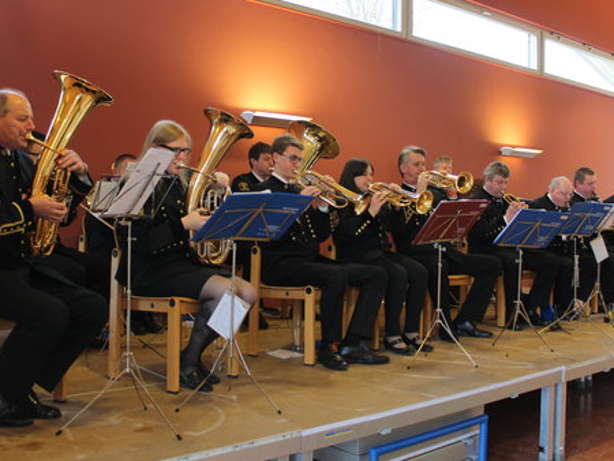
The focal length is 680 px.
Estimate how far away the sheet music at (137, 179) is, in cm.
274.0
